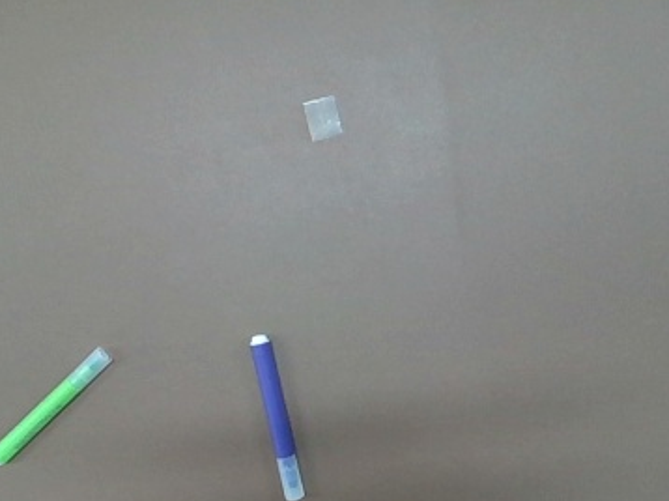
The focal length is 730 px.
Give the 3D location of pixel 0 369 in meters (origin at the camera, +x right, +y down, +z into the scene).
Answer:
(-0.271, 0.096, 0.565)

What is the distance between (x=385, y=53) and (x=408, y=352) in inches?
8.84

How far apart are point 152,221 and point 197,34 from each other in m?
0.146

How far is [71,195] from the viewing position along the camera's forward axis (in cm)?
56.4

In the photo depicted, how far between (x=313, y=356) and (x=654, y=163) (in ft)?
0.950

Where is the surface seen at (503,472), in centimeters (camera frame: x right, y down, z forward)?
(13.0, 17.1, 55.3)

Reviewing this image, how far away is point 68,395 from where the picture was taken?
1.830 feet

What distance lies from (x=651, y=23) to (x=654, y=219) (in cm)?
14.1

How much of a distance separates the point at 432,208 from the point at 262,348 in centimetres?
16.7

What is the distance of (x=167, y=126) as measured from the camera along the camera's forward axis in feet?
1.843

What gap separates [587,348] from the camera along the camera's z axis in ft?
1.811

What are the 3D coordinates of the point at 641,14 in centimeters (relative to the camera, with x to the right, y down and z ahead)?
(22.0, -16.9, 55.2)

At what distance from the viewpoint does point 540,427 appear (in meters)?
0.553

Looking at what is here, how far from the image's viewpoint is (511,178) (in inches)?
21.81

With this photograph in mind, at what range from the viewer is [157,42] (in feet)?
1.844

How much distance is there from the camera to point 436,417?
1.821ft

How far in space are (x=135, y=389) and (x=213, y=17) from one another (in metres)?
0.294

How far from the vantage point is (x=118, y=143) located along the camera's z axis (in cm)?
56.3
